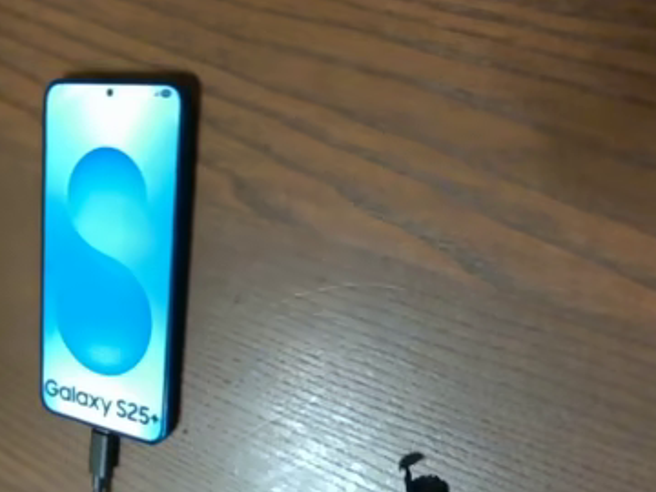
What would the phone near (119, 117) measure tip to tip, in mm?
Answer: 158 millimeters
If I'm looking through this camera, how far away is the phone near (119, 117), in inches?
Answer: 9.7 inches
